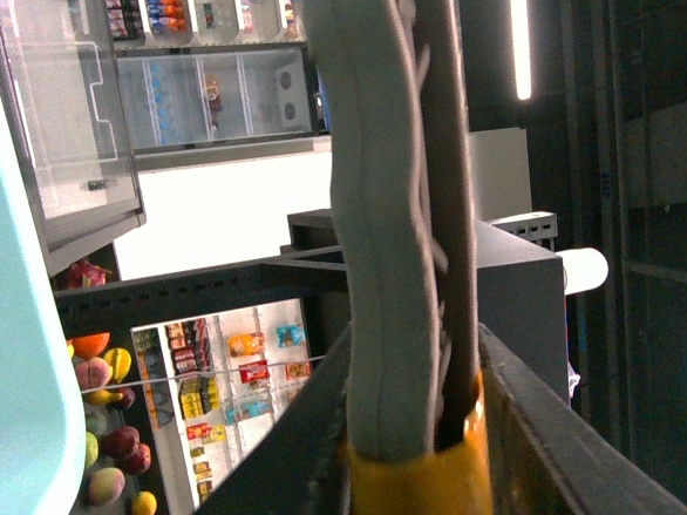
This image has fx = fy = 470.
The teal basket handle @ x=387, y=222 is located 45 millimeters from the end effector's fingertips.
